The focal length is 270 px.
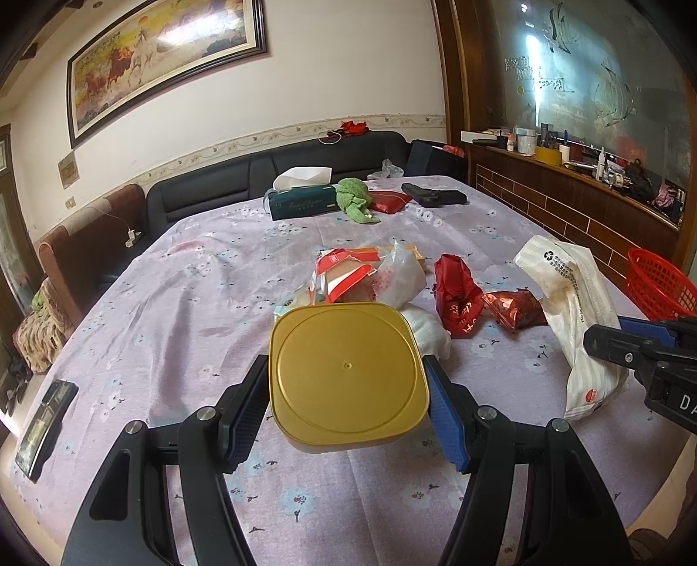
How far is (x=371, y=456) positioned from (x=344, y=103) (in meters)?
1.88

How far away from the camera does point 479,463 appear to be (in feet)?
0.18

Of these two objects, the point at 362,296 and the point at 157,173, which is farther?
the point at 157,173

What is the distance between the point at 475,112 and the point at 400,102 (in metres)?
0.60

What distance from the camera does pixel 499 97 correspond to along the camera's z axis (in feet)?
3.21

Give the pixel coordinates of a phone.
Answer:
(46, 414)

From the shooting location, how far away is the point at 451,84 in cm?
116.9

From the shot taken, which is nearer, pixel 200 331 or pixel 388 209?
pixel 200 331

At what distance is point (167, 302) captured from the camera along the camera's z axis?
0.33 meters

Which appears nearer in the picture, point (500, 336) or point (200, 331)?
point (500, 336)

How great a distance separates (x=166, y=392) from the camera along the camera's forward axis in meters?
0.19

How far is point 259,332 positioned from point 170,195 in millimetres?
1712

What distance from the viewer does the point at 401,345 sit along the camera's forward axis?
0.363 ft

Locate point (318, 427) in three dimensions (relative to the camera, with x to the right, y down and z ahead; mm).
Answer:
(-10, 50, 87)

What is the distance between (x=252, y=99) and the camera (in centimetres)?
136.7

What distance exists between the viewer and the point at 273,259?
407 millimetres

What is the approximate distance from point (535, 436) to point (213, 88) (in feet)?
6.88

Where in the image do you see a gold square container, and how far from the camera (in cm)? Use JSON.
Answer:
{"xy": [346, 375], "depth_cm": 10.1}

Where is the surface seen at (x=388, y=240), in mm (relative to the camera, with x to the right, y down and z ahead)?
(64, -77, 406)
